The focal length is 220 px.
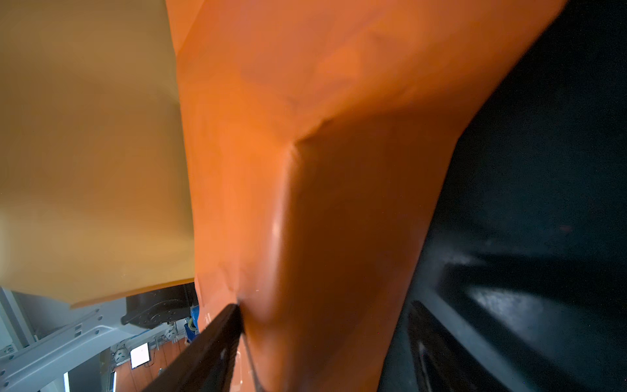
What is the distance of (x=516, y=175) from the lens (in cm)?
7.5

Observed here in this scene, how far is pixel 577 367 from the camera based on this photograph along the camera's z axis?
2.73 inches

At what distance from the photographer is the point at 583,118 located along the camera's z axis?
6.2cm

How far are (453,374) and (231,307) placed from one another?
80 mm

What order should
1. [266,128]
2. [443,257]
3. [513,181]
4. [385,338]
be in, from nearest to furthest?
1. [266,128]
2. [513,181]
3. [443,257]
4. [385,338]

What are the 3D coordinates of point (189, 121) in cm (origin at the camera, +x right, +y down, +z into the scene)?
(-7.0, -3.3, 11.5)

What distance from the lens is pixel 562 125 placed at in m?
0.065

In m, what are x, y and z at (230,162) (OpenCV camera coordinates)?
(-0.033, -0.009, 0.077)

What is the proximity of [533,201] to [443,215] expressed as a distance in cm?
3.0

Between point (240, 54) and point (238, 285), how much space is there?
8.1 centimetres

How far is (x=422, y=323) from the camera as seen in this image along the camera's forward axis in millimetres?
79

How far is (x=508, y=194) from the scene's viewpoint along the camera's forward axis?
0.253 feet

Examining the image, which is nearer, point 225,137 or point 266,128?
point 266,128

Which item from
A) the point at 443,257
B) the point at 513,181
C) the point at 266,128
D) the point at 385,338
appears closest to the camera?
the point at 266,128

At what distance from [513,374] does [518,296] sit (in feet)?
0.100

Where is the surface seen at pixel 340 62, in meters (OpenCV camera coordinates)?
(0.004, -0.026, 0.047)

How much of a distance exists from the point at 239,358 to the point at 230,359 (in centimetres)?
1.4

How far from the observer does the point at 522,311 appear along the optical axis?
0.256 feet

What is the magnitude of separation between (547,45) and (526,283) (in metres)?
0.072

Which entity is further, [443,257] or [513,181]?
[443,257]

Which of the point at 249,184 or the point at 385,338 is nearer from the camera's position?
the point at 249,184

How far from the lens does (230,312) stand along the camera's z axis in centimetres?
8.8

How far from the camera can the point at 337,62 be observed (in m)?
0.047
